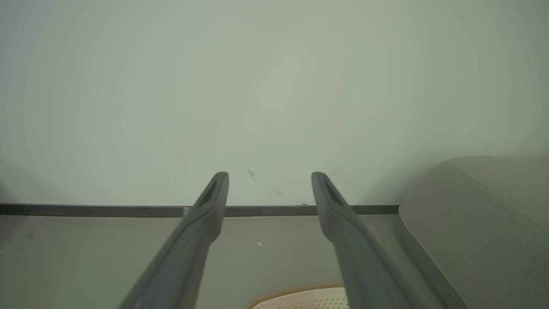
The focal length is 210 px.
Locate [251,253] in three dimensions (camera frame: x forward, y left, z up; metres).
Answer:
(0.595, 0.061, -0.300)

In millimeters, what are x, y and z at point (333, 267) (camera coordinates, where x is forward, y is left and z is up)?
(586, -169, -338)

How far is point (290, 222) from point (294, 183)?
0.475ft

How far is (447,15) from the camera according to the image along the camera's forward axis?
44.6cm

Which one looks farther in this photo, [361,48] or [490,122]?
[490,122]

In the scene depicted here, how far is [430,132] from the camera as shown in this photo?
2.017 feet

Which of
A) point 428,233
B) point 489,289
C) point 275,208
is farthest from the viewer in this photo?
point 275,208

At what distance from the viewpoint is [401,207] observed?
632mm

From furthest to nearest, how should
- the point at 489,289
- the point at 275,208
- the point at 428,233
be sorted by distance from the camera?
1. the point at 275,208
2. the point at 428,233
3. the point at 489,289

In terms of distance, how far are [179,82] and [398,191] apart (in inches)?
30.57

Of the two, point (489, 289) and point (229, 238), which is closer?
point (489, 289)

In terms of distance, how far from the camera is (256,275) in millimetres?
544

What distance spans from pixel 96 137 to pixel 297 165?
526 mm

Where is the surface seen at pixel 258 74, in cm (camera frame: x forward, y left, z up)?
(47.6, 3.2, 16.6)

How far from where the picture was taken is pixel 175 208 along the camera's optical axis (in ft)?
2.140

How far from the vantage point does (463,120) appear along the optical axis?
1.979ft

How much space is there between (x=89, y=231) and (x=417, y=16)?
1004 mm

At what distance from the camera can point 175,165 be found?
576 mm

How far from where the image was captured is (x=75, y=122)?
1.580ft

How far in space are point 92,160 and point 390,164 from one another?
856 millimetres

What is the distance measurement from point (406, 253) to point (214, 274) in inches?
22.91

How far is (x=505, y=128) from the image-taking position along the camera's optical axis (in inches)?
24.94
